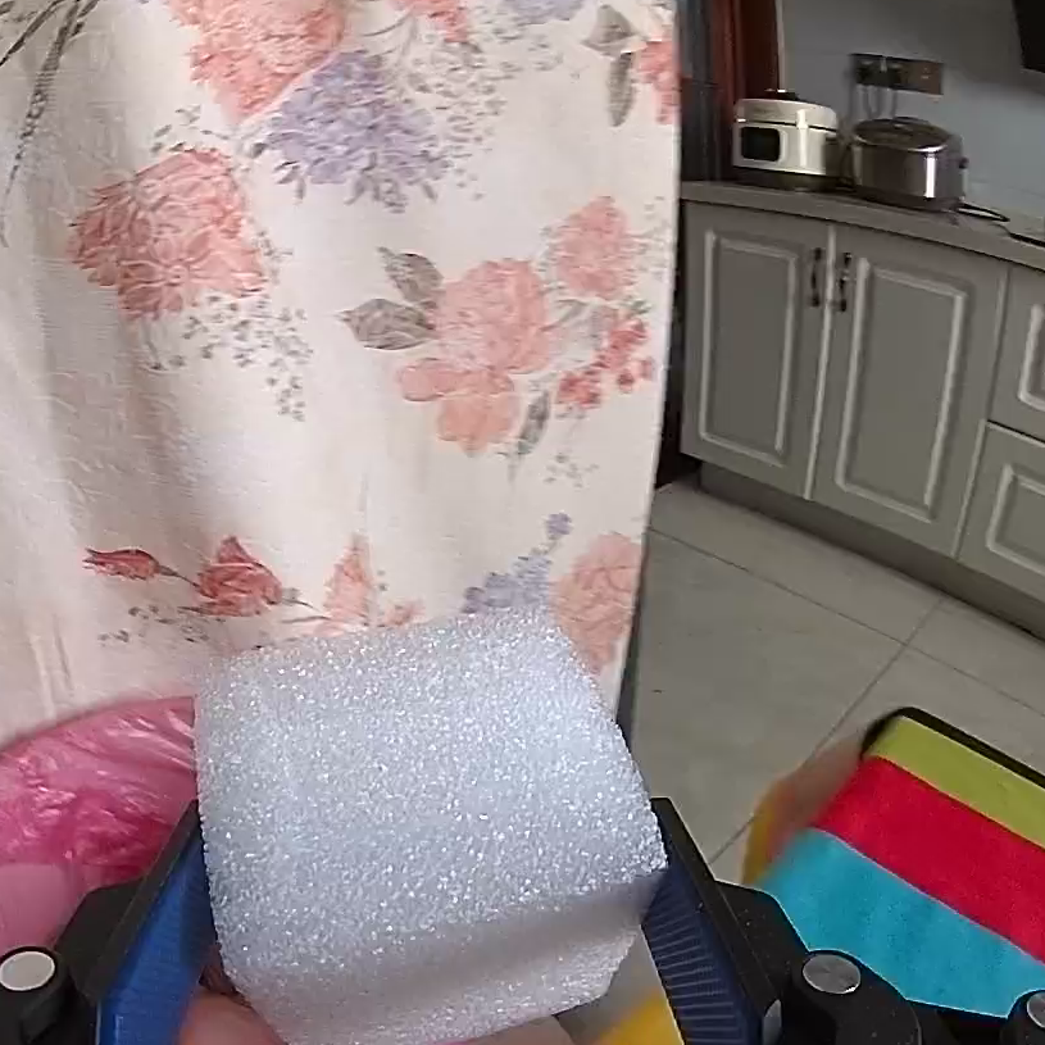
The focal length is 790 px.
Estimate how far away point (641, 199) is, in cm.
44.1
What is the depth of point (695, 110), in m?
1.73
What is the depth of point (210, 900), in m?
0.11
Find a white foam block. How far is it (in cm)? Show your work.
Pixel: (427, 841)
Edge pixels: (207, 872), (648, 794)
Size in pixels = √((648 − 207)² + (872 − 794)²) = 448 px
Real size ≈ 6.3 cm
Distance from the camera = focal length × real size ÷ size in pixels = 790 × 6.3 ÷ 448 = 11.1 cm
